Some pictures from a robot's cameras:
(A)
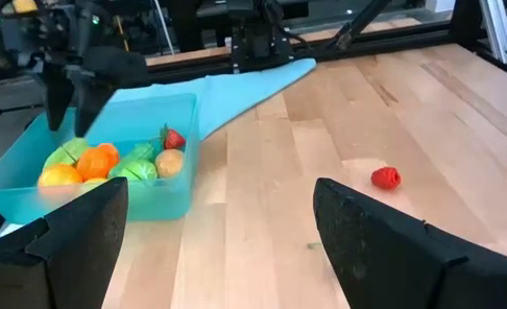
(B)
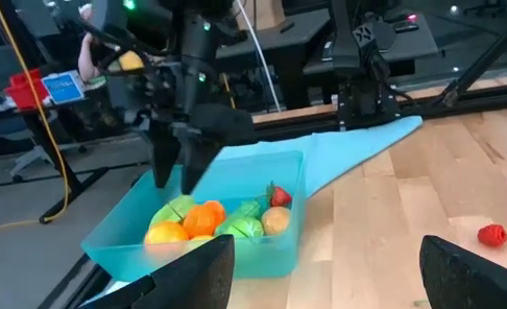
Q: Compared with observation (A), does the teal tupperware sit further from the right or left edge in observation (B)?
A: Left
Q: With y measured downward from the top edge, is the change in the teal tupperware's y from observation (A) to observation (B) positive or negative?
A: Positive
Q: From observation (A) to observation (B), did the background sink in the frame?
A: Yes
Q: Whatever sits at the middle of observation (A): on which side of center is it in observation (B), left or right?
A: Right
